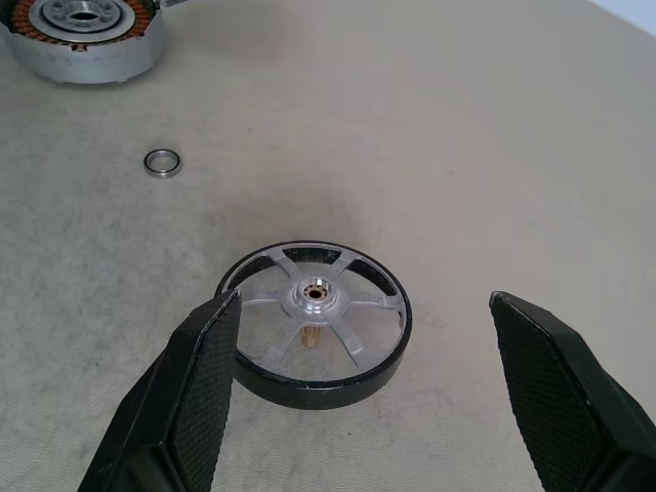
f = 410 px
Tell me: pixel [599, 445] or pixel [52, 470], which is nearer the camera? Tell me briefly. Pixel [599, 445], it seems.
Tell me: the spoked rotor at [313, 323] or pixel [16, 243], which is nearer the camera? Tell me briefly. The spoked rotor at [313, 323], it seems.
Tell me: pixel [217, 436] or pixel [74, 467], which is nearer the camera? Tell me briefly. Pixel [217, 436], it seems.
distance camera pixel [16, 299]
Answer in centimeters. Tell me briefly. Depth: 16.1 cm.
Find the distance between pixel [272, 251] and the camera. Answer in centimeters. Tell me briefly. About 16.3 cm.
